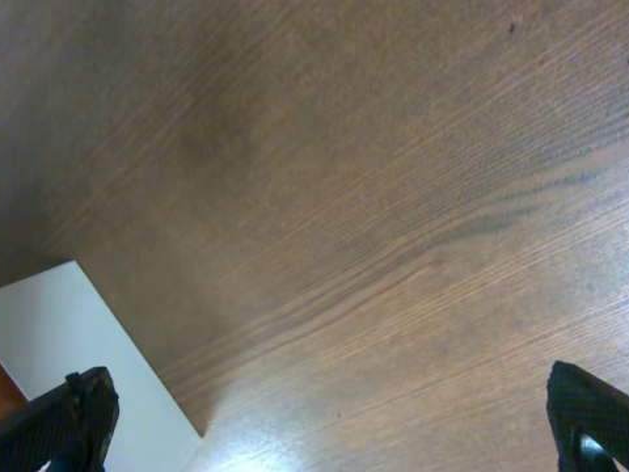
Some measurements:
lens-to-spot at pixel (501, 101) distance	9.3 inches
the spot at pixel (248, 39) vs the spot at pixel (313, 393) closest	the spot at pixel (248, 39)
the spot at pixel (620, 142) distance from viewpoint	8.8 inches
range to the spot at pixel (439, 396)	11.5 inches
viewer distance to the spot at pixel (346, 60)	10.0 inches
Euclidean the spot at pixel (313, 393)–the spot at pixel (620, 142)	10.1 inches
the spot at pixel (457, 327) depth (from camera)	10.9 inches
